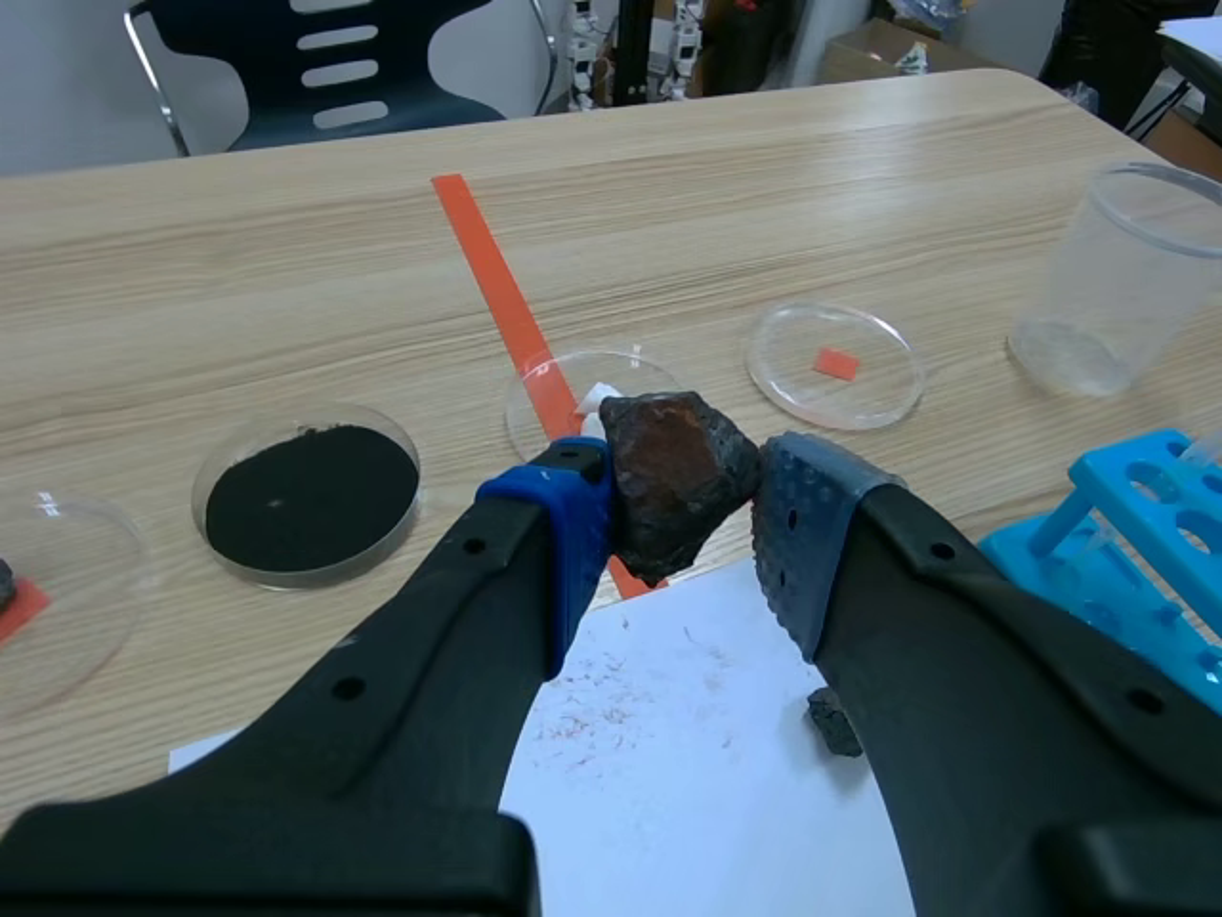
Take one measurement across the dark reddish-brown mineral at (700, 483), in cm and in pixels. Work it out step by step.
Real span ~ 2.4 cm
Opposite edges: (618, 492), (758, 477)
Span in the image = sqrt((758 - 618)**2 + (492 - 477)**2) = 141 px
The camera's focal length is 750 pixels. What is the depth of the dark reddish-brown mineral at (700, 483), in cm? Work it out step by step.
Depth = focal length * real span / span in the image = 750 * 2.4 / 141 = 12.8 cm
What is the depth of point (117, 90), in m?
0.932
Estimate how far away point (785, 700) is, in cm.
27.0
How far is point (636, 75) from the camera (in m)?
1.610
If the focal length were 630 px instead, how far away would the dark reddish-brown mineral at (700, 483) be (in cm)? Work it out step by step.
Depth = focal length * real span / span in the image = 630 * 2.4 / 141 = 10.7 cm
